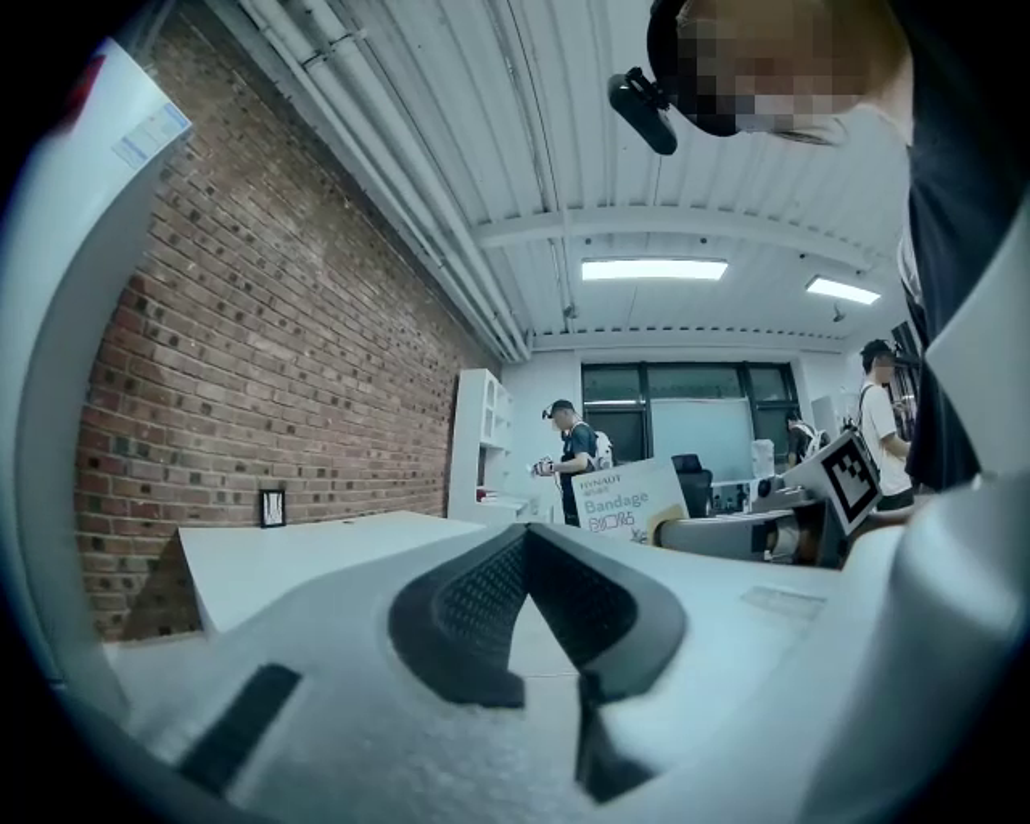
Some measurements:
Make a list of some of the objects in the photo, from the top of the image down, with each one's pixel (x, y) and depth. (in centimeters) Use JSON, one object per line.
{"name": "fluorescent ceiling light", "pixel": [681, 269], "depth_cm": 155.7}
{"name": "white shelf cabinet", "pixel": [483, 425], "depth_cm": 211.9}
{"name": "black office chair", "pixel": [696, 482], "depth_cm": 193.7}

